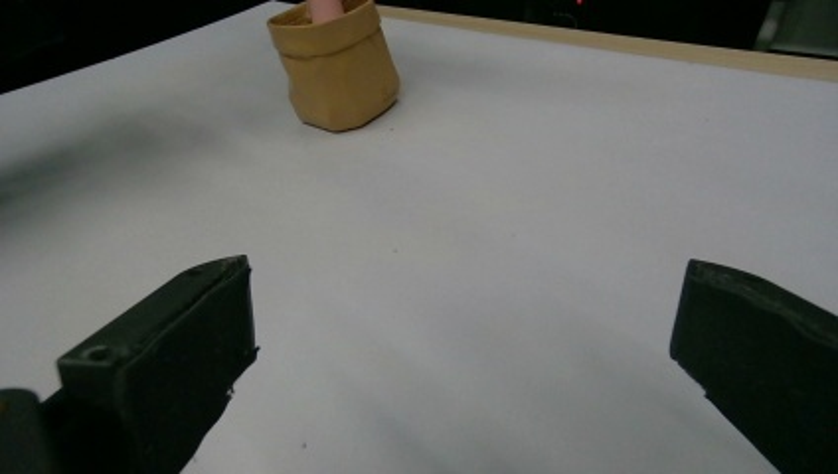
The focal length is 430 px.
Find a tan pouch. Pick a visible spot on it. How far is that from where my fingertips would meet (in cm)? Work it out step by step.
Where the fingertips would meet: pixel (452, 261), depth ≈ 11.2 cm
Tan pouch: pixel (336, 58), depth ≈ 28.5 cm
Forward = object depth - fingertip depth = 28.5 - 11.2 = 17.3 cm
Right of the fingertips ≈ -6.3 cm
Down from the fingertips ≈ -12.6 cm
Distance = sqrt(forward^2 + right^2 + down^2) = sqrt(17.3^2 + (-6.3)^2 + (-12.6)^2) = 22.3 cm
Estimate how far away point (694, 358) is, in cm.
7.6
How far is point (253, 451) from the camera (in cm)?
15.4
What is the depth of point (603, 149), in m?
0.256
